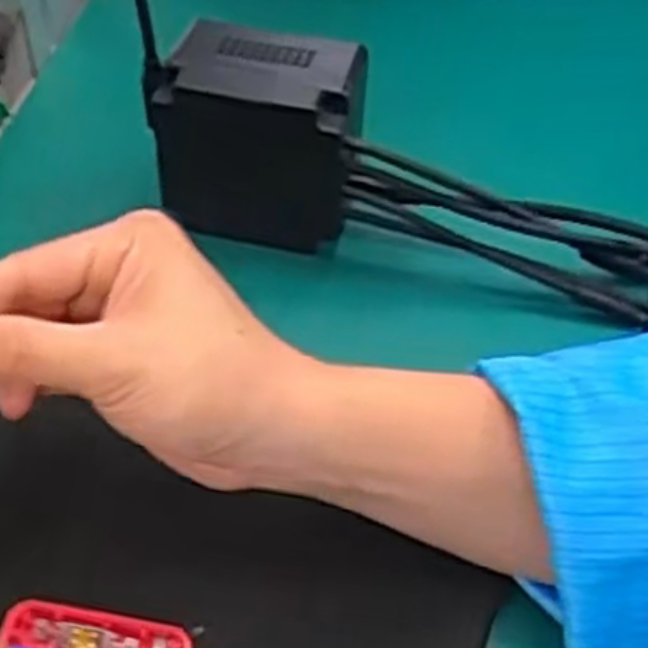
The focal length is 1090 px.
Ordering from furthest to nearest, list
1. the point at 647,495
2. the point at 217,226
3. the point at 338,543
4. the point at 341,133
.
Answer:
the point at 217,226
the point at 341,133
the point at 338,543
the point at 647,495

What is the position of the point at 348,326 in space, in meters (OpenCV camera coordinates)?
(0.010, 0.002, 0.467)

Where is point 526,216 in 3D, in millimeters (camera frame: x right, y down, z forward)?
(80, -42, 454)

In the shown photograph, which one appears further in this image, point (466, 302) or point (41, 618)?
point (466, 302)

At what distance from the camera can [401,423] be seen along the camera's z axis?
339 millimetres

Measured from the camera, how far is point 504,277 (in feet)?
1.516

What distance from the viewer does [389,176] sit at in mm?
453

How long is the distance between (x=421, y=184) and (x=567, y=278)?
2.84 inches

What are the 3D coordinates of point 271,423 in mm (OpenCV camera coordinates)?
(-16, 29, 319)

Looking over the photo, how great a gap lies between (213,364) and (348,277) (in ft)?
0.545

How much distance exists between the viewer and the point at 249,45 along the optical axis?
0.452 m

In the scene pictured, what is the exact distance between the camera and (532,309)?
462mm

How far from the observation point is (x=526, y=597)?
36.9 cm

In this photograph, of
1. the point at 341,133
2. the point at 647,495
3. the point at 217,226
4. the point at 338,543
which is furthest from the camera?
the point at 217,226

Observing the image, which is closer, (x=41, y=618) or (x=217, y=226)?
(x=41, y=618)

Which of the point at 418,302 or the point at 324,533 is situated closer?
the point at 324,533

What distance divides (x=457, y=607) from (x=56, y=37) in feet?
1.203

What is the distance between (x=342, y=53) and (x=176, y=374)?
0.632 feet

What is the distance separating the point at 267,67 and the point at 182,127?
0.042 meters

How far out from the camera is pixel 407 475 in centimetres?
33.8

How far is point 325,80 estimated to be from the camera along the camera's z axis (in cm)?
43.8

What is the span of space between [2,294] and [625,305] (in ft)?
0.851

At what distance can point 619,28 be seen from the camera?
2.356ft
